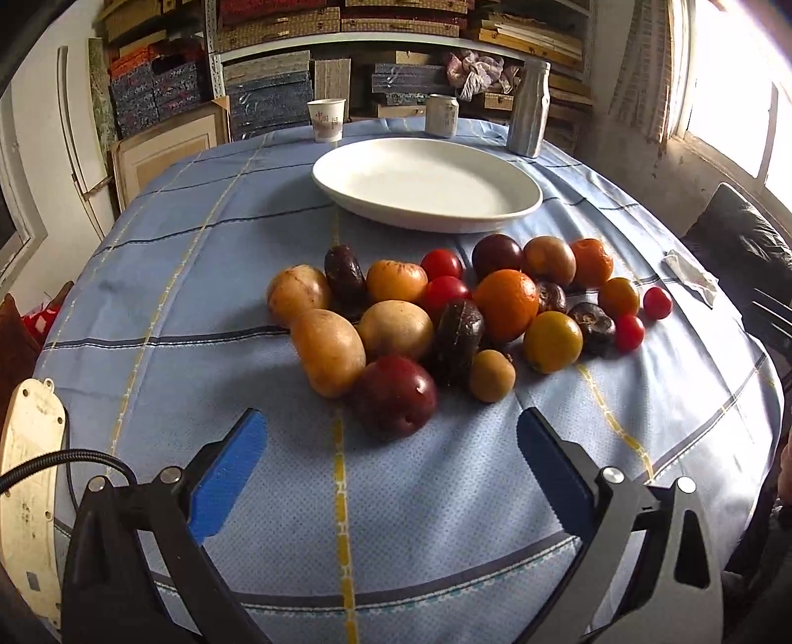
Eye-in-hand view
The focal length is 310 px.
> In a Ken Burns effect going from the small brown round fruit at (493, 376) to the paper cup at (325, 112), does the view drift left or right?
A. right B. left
B.
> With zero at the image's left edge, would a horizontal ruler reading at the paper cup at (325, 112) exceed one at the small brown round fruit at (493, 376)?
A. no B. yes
A.
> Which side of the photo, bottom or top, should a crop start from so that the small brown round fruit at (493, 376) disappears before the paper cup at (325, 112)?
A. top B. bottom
B.
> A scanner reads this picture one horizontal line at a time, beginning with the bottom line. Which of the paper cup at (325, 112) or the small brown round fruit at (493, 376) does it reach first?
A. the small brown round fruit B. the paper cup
A.
